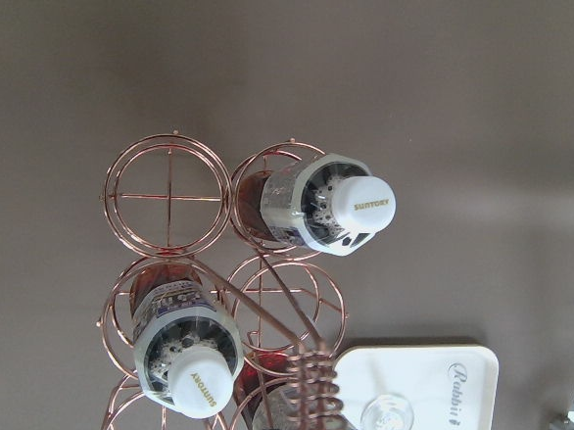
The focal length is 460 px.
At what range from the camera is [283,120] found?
1.628 feet

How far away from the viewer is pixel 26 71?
438mm

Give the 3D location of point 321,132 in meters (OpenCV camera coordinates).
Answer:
(0.039, -0.091, 0.507)

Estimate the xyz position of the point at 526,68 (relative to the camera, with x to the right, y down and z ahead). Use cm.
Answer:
(28.5, -17.5, 54.5)

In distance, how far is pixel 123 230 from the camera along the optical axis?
47.6 centimetres

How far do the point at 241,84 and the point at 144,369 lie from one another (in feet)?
1.068

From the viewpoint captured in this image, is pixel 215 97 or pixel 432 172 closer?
pixel 215 97

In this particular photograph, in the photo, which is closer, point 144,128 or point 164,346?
point 164,346

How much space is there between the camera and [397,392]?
1.875 ft

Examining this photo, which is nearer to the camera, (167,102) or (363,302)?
(167,102)

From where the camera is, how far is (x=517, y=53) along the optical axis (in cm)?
54.0

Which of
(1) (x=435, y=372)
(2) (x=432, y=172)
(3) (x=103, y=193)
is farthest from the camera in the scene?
(1) (x=435, y=372)

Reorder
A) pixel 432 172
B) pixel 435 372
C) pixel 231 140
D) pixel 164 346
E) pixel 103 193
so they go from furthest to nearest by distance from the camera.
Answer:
pixel 435 372
pixel 432 172
pixel 231 140
pixel 103 193
pixel 164 346

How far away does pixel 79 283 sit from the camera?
47.7cm

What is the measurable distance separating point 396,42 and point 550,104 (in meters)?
0.213

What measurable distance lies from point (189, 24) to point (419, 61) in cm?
25.6

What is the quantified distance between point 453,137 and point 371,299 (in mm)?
214

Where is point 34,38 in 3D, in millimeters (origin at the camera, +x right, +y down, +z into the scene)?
(-244, -171, 435)

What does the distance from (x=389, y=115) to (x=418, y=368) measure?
31.4 centimetres

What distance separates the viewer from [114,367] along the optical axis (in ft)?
1.630

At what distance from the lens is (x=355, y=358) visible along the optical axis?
21.76 inches

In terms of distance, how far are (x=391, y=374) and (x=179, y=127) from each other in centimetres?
38.7

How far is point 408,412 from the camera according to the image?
22.68 inches
